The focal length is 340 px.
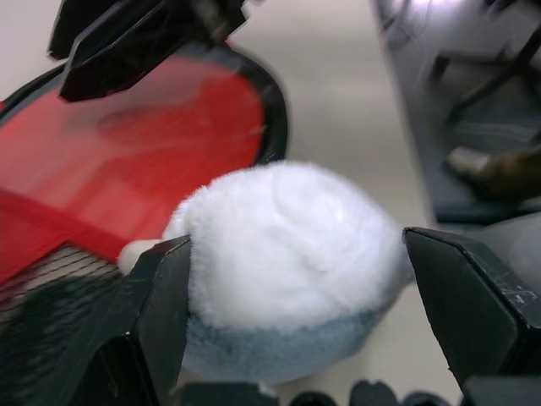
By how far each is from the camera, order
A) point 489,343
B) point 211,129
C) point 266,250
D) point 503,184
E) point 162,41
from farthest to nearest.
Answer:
1. point 503,184
2. point 211,129
3. point 162,41
4. point 266,250
5. point 489,343

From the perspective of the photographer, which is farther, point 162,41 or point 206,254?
point 162,41

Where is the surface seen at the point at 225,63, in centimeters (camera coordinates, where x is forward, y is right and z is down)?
(21.4, -2.9, -9.2)

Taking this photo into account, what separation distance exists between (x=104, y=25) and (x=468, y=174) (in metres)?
1.005

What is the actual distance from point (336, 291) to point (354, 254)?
0.011 metres

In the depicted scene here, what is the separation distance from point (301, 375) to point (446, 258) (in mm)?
50

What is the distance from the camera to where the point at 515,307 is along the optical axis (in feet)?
0.198

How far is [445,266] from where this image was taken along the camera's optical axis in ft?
0.270

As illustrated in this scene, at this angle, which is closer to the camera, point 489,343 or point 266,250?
point 489,343

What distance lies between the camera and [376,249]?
0.091 metres

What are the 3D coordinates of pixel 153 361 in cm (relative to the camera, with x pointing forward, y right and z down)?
(6.4, -2.3, 3.1)

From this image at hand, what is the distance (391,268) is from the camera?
0.093 metres

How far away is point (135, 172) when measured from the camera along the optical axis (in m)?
0.170

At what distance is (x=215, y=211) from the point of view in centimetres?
9.8

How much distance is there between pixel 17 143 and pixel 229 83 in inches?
4.94

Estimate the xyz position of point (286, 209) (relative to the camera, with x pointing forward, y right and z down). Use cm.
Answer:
(9.2, 0.4, 0.1)

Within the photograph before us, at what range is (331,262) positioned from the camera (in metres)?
0.086

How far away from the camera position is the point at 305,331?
8.4 cm

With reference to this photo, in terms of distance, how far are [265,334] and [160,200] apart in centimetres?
9.7

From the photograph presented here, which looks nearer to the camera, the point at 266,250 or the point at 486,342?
the point at 486,342

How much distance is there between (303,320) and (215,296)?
2.4cm

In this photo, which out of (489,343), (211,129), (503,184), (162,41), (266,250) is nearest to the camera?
(489,343)

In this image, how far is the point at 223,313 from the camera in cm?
8.6
